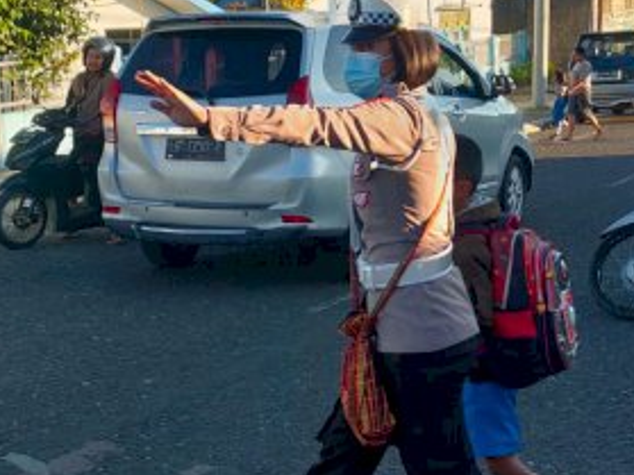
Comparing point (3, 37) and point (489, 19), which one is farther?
point (489, 19)

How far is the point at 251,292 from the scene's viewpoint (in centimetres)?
888

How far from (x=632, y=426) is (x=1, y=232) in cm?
683

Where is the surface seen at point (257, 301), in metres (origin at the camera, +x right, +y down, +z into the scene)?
(-0.41, 0.44, 8.55)

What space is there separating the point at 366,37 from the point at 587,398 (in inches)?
126

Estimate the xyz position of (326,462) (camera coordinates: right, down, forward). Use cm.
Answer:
(3, 68, 373)

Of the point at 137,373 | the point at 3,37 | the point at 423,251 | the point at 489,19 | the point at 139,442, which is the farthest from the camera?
the point at 489,19

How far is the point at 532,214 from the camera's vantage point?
1228 cm

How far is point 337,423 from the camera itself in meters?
3.71

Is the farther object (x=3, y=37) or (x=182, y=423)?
(x=3, y=37)

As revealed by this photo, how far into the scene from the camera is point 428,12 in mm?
37999

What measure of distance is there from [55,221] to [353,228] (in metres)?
7.77

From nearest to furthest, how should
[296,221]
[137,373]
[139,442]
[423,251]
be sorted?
[423,251] < [139,442] < [137,373] < [296,221]

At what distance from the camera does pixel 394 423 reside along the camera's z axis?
11.7 ft

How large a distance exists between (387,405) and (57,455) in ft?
7.49

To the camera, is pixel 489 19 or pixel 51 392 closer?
pixel 51 392

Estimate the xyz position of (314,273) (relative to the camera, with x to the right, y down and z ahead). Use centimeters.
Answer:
(-2, 28, 949)

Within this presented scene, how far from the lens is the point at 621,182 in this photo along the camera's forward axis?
14918 millimetres

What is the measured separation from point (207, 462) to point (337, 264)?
464 cm

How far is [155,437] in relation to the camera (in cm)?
558

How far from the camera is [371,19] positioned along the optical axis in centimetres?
356

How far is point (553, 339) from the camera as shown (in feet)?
12.3

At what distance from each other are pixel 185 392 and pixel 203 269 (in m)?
3.51
